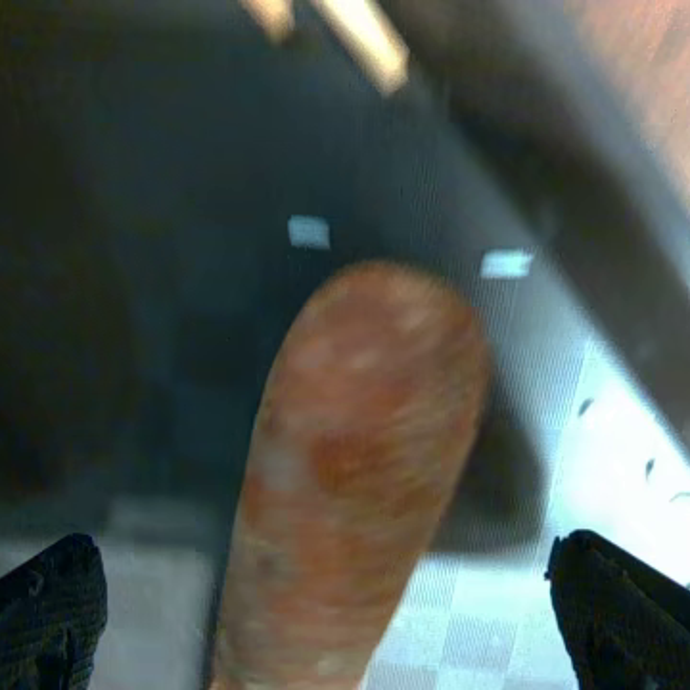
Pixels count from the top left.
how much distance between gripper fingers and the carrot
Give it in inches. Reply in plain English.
1.1 in from the fingertips.
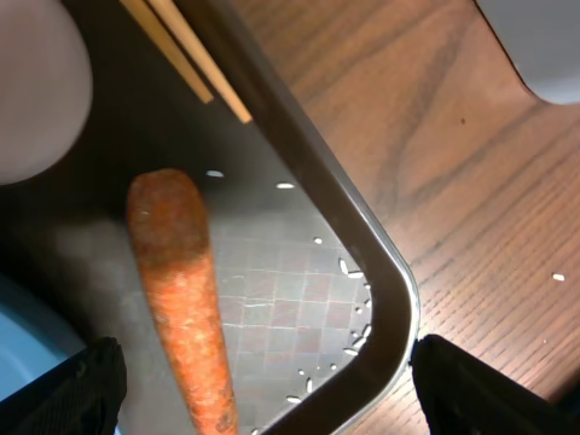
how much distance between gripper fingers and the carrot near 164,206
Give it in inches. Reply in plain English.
2.3 in from the fingertips.
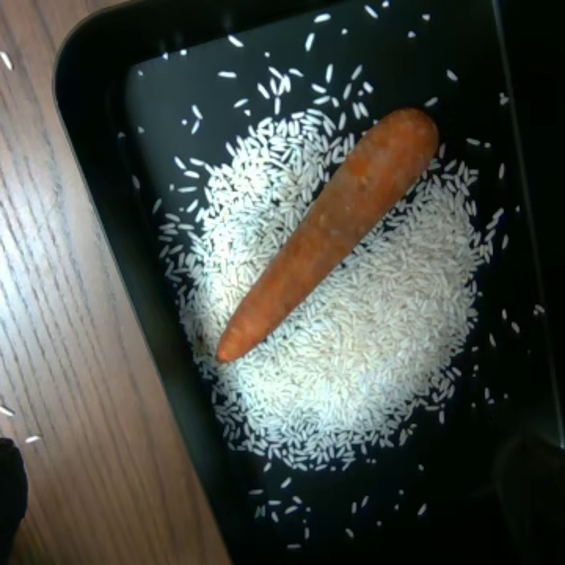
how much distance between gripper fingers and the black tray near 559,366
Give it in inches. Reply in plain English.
8.5 in from the fingertips.
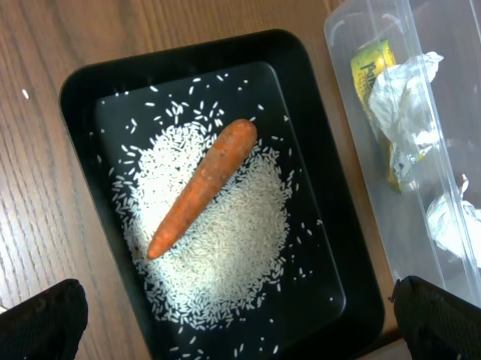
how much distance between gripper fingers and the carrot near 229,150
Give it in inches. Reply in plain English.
6.5 in from the fingertips.
